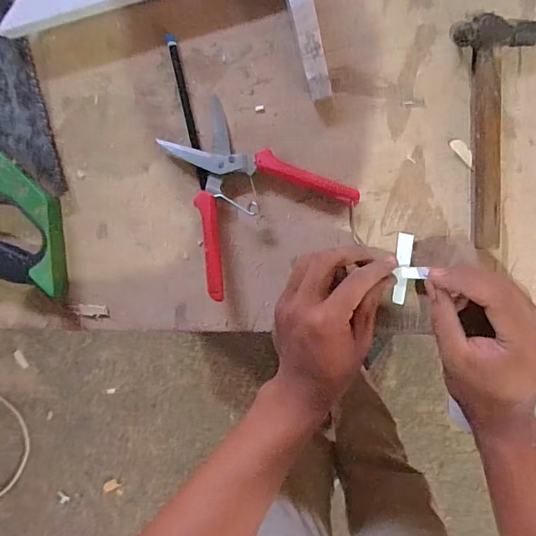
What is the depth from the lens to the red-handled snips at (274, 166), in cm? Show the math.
Opposite edges: (208, 297), (357, 190)
Real span across the line of sight ~ 16.5 cm
Apparent span = sqrt((357 - 208)**2 + (297 - 190)**2) = 183 px
Focal length ~ 420 px
Distance = focal length * real span / apparent span = 420 * 16.5 / 183 = 37.9 cm
